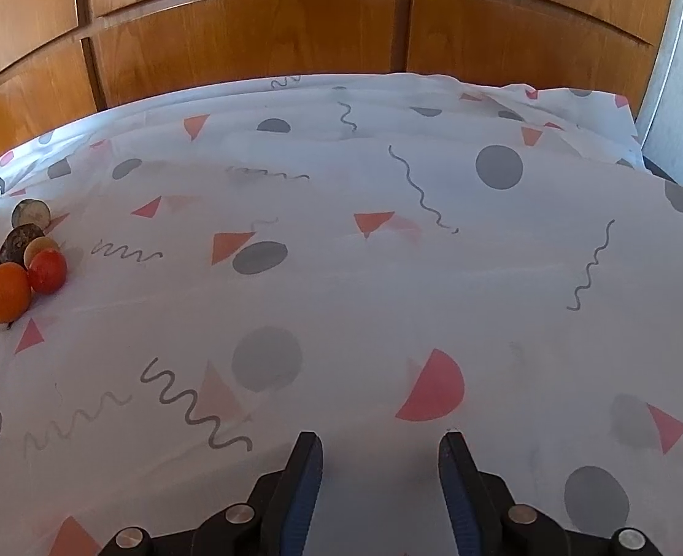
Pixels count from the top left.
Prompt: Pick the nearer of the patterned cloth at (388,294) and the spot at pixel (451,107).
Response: The patterned cloth at (388,294)

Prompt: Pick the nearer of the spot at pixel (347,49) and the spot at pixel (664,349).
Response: The spot at pixel (664,349)

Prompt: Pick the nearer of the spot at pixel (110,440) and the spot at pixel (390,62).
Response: The spot at pixel (110,440)

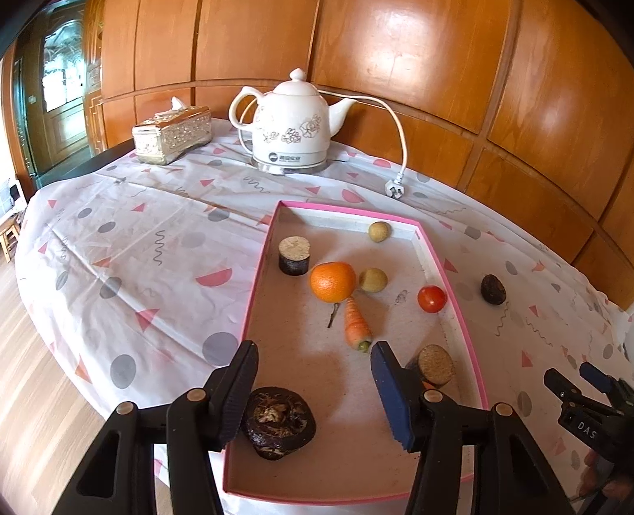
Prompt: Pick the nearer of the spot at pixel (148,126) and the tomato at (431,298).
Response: The tomato at (431,298)

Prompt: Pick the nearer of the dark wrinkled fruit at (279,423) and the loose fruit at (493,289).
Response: The dark wrinkled fruit

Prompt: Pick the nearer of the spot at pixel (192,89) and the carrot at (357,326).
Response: The carrot at (357,326)

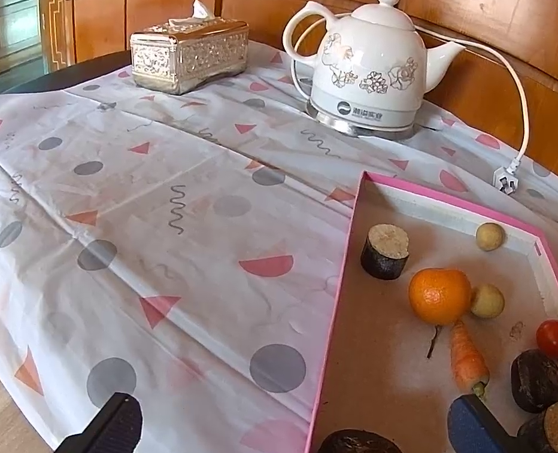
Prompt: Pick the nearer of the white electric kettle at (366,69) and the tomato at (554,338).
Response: The tomato

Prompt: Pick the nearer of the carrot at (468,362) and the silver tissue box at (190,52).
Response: The carrot

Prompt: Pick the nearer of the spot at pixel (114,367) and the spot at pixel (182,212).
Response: The spot at pixel (114,367)

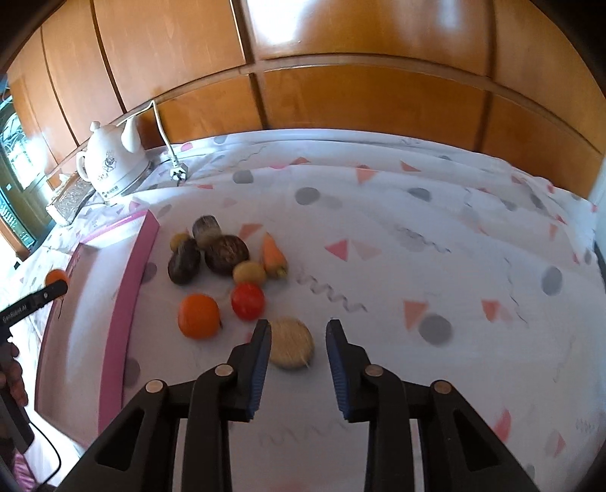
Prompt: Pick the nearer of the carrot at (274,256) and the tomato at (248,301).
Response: The tomato

